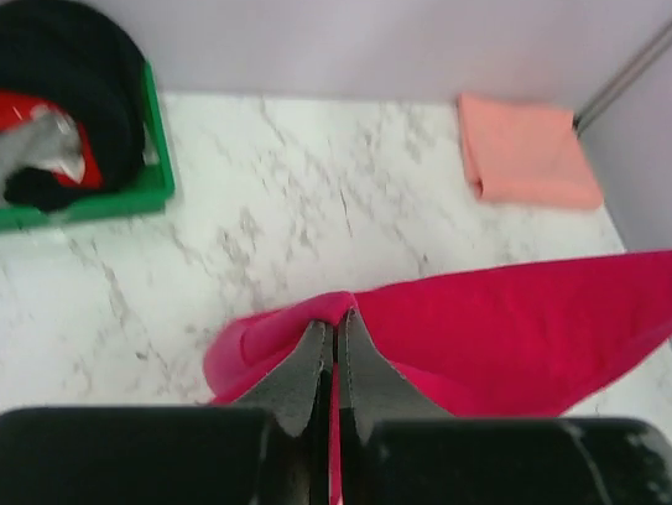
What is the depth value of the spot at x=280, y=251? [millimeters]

Roughly 690 mm.

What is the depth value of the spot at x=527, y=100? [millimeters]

Roughly 952 mm.

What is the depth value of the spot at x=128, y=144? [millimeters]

Roughly 597 mm.

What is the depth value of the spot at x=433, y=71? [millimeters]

Roughly 838 mm.

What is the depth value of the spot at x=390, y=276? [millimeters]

Roughly 716 mm.

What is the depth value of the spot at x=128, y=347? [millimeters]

Roughly 581 mm.

